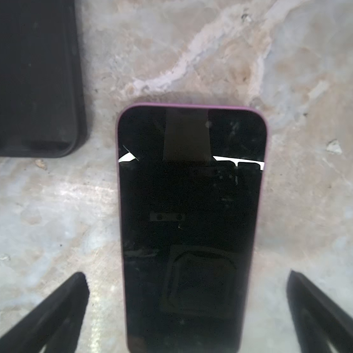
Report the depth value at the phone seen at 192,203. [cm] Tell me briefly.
Roughly 10.9 centimeters.
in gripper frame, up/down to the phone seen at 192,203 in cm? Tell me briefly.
Approximately 2.1 centimeters up.
